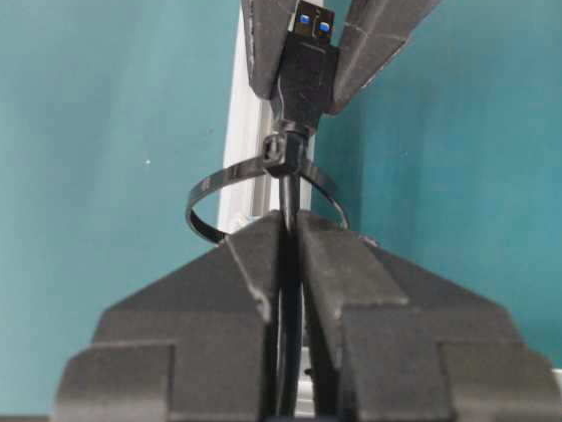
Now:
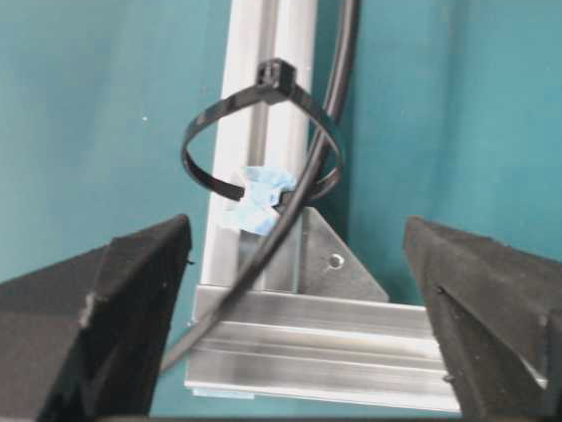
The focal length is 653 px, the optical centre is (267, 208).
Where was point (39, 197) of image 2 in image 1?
[42, 245]
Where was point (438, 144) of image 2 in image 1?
[444, 187]
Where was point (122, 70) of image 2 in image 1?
[126, 114]
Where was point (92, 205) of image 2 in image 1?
[95, 253]
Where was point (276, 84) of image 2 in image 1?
[282, 160]
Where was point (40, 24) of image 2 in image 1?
[43, 67]
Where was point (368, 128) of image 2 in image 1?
[374, 171]
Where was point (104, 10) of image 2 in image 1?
[107, 53]
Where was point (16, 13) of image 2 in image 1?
[19, 56]
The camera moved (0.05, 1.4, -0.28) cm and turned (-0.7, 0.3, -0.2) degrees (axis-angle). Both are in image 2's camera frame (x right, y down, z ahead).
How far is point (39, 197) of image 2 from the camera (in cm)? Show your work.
Match in image 1: (42, 245)
Lens distortion: small
Corrected for the turn = (42, 245) rotated by (0.7, -0.3, 0.2) degrees = (38, 236)
Shift in y = 236 - 197 = 39 px
Pixels from centre = 236 - 208 = 28 px
Depth = (focal length × move down - pixels from centre × move ahead) / shift = (653 × 1.4 - 28 × (-0.28)) / 39 = (914.2 - (-7.84)) / 39 = 922.04 / 39 = 23.6 cm
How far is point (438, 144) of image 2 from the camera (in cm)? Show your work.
Match in image 1: (444, 187)
Lens distortion: small
Corrected for the turn = (444, 187) rotated by (0.7, -0.3, 0.2) degrees = (441, 180)
Shift in y = 180 - 144 = 36 px
Pixels from centre = 180 - 208 = -28 px
Depth = (focal length × move down - pixels from centre × move ahead) / shift = (653 × 1.4 - (-28) × (-0.28)) / 36 = (914.2 - 7.84) / 36 = 906.36 / 36 = 25.2 cm
